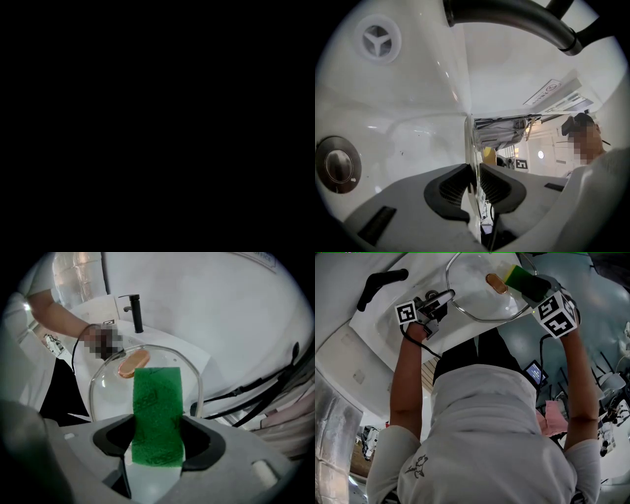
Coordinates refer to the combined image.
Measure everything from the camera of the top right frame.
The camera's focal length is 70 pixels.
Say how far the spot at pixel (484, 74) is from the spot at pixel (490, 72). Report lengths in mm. 17
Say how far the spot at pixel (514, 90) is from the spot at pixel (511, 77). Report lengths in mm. 91
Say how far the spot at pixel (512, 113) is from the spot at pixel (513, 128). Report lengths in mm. 333
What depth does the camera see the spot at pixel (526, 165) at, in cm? 25.3
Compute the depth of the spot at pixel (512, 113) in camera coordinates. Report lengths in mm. 531
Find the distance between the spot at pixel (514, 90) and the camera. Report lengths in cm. 28.6
